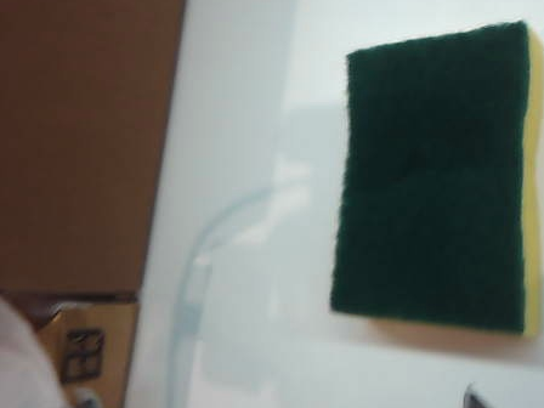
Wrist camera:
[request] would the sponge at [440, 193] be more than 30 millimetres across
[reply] Yes.
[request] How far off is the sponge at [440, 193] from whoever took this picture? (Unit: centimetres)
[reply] 19.2 centimetres.
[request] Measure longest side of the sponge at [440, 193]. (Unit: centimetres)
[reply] 10.2 centimetres.
